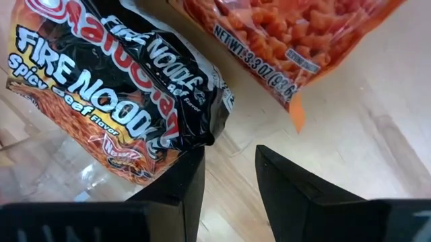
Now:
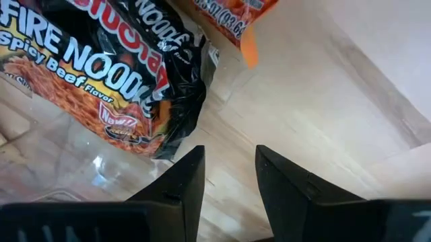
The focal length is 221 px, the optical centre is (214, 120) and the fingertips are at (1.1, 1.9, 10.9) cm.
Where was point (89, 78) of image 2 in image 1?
[96, 109]
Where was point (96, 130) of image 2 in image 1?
[98, 158]
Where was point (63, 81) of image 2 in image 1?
[70, 108]
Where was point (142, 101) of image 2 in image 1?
[148, 141]
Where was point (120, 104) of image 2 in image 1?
[125, 139]
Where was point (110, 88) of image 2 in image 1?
[117, 122]
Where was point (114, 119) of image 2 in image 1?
[117, 152]
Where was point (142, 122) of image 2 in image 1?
[146, 158]
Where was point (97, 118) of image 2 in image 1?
[100, 148]
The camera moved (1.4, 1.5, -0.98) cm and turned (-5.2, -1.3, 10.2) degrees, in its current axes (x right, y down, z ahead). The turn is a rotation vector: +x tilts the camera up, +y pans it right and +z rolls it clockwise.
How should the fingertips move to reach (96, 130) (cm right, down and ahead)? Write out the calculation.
In image 1: (98, 158)
Lens distortion: small
With the camera's turn undone = (98, 158) rotated by (5.2, 1.3, -10.2) degrees = (113, 156)
Disparity in y = 156 − 130 = 26 px
Pixels from centre = 156 − 120 = 36 px
Depth = (focal length × move down − pixels from centre × move ahead) ÷ disparity = (221 × 1.5 − 36 × (-0.98)) ÷ 26 = (331.5 − (-35.28)) ÷ 26 = 366.78 ÷ 26 = 14.1 cm
Right of the camera = (x − centre x) × depth ÷ focal length = (96 − 214) × 14.1 ÷ 221 = -7.5 cm
Down from the camera = (y − centre y) × depth ÷ focal length = (130 − 120) × 14.1 ÷ 221 = 0.6 cm
From the fingertips = (right, down, depth) − fingertips = (-7.5, 0.6, 14.1) − (1.1, 1.9, 10.9) = (-8.6, -1.3, 3.2) cm
Between the fingers? no
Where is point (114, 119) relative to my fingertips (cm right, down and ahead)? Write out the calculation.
In image 1: (117, 152)
Lens distortion: small
With the camera's turn undone = (117, 152) rotated by (5.2, 1.3, -10.2) degrees = (129, 147)
Disparity in y = 147 − 119 = 28 px
Pixels from centre = 147 − 120 = 27 px
Depth = (focal length × move down − pixels from centre × move ahead) ÷ disparity = (221 × 1.5 − 27 × (-0.98)) ÷ 28 = (331.5 − (-26.46)) ÷ 28 = 357.96 ÷ 28 = 12.8 cm
Right of the camera = (x − centre x) × depth ÷ focal length = (114 − 214) × 12.8 ÷ 221 = -5.8 cm
Down from the camera = (y − centre y) × depth ÷ focal length = (119 − 120) × 12.8 ÷ 221 = -0.1 cm
From the fingertips = (right, down, depth) − fingertips = (-5.8, -0.1, 12.8) − (1.1, 1.9, 10.9) = (-6.9, -2.0, 1.9) cm
Between the fingers? no
